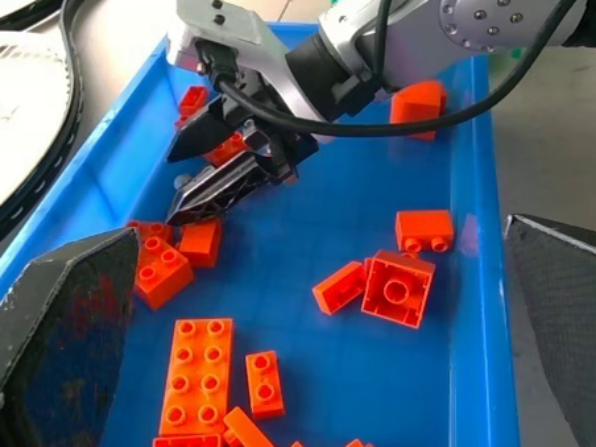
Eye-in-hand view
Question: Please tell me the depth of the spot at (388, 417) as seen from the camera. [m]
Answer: 0.239 m

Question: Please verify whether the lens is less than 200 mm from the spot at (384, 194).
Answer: nope

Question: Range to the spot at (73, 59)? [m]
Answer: 0.450 m

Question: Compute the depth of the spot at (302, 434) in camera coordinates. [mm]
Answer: 237 mm

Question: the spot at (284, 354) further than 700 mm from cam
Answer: nope

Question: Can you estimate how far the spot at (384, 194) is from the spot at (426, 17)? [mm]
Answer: 115 mm

